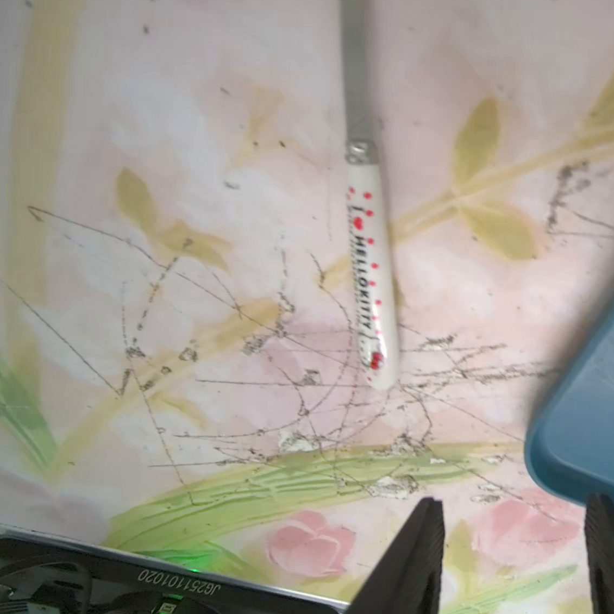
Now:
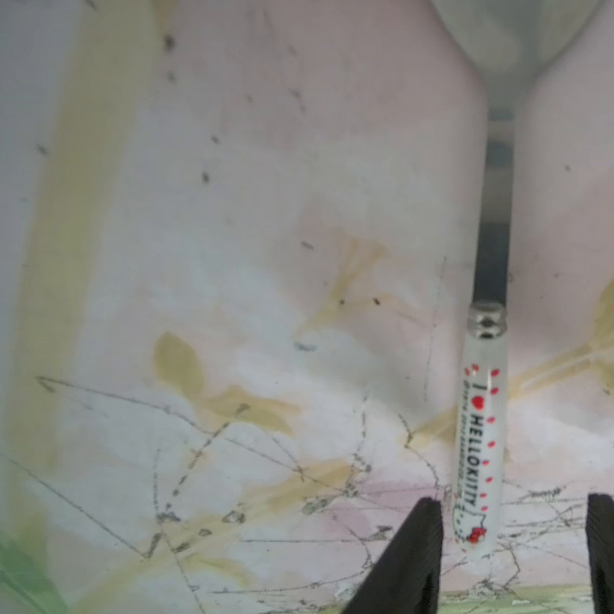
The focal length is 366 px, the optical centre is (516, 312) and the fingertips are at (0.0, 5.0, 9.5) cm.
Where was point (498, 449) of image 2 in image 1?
[383, 275]
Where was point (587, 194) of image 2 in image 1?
[428, 50]
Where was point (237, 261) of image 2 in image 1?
[174, 103]
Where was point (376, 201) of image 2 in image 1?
[273, 53]
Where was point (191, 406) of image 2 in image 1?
[147, 239]
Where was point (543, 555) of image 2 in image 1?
[449, 409]
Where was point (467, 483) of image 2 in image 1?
[362, 306]
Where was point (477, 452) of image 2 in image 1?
[364, 273]
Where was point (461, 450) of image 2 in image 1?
[353, 274]
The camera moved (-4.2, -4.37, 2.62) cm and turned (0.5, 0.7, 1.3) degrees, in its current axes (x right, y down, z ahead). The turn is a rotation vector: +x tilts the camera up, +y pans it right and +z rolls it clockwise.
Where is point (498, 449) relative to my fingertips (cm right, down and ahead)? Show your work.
Match in image 1: (383, 275)
Lens distortion: small
Without the rotation = (383, 275) rotated by (-0.5, -0.7, -1.3) degrees = (377, 281)
Shift in y = 281 - 449 = -168 px
Pixels from centre = 281 - 312 = -31 px
Depth = (focal length * move down - pixels from centre * move ahead) / shift = (366 * (-4.37) - (-31) * 2.62) / (-168) = (-1599.42 - (-81.22)) / (-168) = -1518.2 / (-168) = 9.0 cm
Right of the camera ~ -0.4 cm
Down from the camera ~ 3.2 cm
From the fingertips = (right, down, depth) - fingertips = (-0.4, 3.2, 9.0) - (0.0, 5.0, 9.5) = (-0.4, -1.8, -0.5) cm
Would closing now pinch that exact spot? no
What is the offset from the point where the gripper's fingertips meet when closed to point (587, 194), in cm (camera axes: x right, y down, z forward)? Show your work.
Match in image 1: (428, 50)
Lens distortion: small
Without the rotation = (428, 50) rotated by (-0.5, -0.7, -1.3) degrees = (418, 56)
Shift in x = 418 - 587 = -169 px
Pixels from centre = 418 - 516 = -98 px
Depth = (focal length * move right - pixels from centre * move ahead) / shift = (366 * (-4.2) - (-98) * 2.62) / (-169) = (-1537.2 - (-256.76)) / (-169) = -1280.44 / (-169) = 7.6 cm
Right of the camera = (x - centre x) * depth / focal length = (587 - 516) * 7.6 / 366 = 1.5 cm
Down from the camera = (y - centre y) * depth / focal length = (194 - 312) * 7.6 / 366 = -2.5 cm
From the fingertips = (right, down, depth) - fingertips = (1.5, -2.5, 7.6) - (0.0, 5.0, 9.5) = (1.5, -7.5, -1.9) cm
Would closing now pinch that exact spot? no
